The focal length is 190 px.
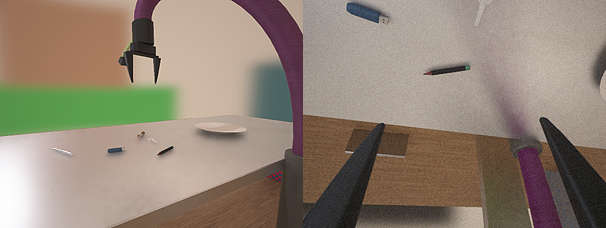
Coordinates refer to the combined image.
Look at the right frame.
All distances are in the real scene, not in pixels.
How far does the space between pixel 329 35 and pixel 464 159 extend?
7.955ft

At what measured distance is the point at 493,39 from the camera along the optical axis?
0.295 metres

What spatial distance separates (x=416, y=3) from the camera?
255mm

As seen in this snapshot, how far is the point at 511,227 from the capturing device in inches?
59.49

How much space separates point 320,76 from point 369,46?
121 mm

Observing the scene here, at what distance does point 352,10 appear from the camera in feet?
0.830

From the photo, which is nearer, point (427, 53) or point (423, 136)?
point (427, 53)

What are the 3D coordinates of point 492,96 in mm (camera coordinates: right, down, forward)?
(80, -38, 395)

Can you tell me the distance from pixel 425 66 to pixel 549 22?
0.211 metres

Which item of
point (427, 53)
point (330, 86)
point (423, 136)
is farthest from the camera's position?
point (423, 136)

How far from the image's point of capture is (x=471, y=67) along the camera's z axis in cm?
33.9

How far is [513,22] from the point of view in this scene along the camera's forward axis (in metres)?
0.273

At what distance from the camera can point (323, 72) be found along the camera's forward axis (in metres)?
0.346

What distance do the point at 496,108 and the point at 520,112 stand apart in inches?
2.38

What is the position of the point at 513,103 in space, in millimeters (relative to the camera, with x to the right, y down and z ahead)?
(129, -25, 413)

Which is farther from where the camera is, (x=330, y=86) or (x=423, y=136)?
(x=423, y=136)

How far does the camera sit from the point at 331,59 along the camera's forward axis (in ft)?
1.069
